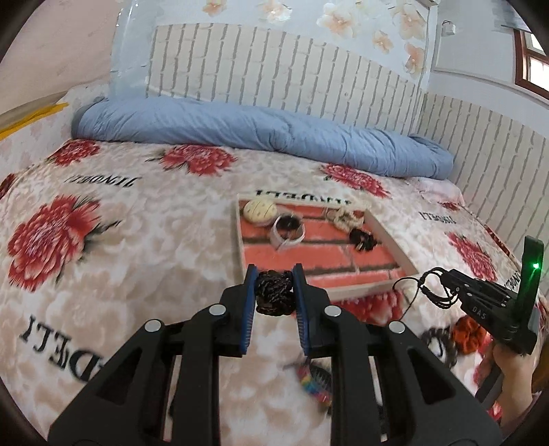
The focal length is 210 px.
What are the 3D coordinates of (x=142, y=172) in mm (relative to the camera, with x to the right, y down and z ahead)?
(-364, -127, 494)

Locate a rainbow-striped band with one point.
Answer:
[314,382]

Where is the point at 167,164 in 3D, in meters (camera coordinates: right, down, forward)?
(-0.316, -0.160, 0.561)

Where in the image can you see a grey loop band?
[288, 233]

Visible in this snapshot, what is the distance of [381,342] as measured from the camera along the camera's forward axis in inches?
2.32

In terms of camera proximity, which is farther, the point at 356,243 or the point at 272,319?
the point at 356,243

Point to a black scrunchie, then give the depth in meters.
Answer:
[361,238], 0.417 meters

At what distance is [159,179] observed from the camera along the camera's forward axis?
0.478m

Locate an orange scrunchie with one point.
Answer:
(466, 335)

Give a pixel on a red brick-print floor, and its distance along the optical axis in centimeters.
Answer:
(366,278), 34.2 centimeters

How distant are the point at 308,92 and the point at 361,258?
105.3 centimetres

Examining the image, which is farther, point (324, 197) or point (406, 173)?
point (406, 173)

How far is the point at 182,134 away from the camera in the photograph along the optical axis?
69.7 cm

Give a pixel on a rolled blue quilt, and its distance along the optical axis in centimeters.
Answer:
(260, 126), 76.1 centimeters

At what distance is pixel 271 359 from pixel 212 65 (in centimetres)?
125.9

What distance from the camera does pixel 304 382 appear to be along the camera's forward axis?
6.85 inches

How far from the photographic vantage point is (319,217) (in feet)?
1.557

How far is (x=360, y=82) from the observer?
1.042 m

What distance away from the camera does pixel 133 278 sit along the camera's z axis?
0.240 m

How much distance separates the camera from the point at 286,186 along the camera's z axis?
0.577 metres

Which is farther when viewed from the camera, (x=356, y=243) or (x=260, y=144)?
(x=260, y=144)

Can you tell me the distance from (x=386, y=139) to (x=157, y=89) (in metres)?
1.279

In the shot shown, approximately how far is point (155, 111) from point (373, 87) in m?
1.249
